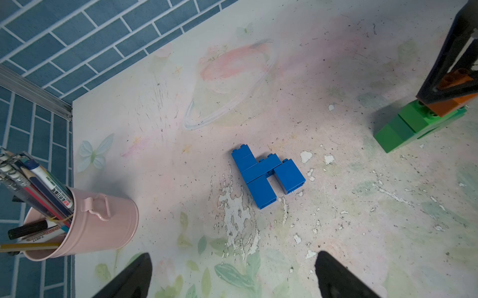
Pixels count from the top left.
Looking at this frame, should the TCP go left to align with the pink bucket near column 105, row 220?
yes
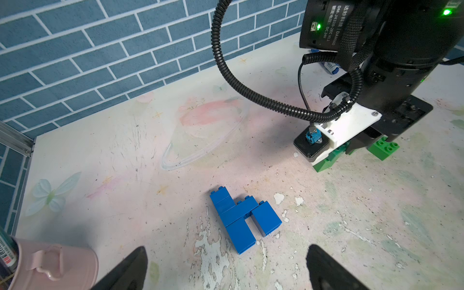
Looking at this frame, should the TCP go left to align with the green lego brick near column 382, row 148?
no
